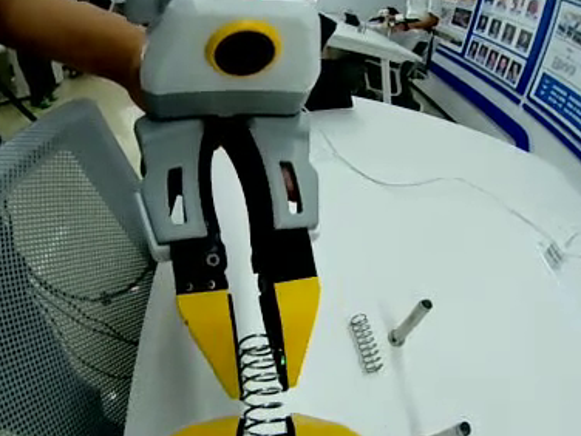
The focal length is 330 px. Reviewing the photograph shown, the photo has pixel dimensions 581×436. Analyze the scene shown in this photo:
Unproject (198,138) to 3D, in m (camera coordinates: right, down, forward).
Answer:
(-0.041, -0.037, 0.140)

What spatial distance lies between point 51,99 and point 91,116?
3.309 meters

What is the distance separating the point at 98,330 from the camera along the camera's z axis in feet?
0.769

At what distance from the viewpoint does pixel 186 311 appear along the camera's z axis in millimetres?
121

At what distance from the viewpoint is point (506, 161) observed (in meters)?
0.721

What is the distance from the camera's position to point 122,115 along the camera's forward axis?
2281mm

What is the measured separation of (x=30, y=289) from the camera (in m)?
0.178

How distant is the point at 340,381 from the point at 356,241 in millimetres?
166

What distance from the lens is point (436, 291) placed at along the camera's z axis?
0.326 m

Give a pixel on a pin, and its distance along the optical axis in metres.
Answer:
(411, 320), 0.245 metres

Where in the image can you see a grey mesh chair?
(0,347)

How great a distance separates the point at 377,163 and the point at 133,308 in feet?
1.364

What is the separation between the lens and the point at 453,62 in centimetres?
324.8

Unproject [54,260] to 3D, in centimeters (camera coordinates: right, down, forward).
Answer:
(-18.5, 2.7, 20.7)

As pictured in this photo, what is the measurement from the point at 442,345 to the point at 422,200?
0.793 feet

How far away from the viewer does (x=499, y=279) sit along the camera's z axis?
36.5 centimetres

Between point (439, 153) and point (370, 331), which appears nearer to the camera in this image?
point (370, 331)

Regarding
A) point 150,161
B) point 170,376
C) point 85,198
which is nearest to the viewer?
point 150,161

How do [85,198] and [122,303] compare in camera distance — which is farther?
[122,303]
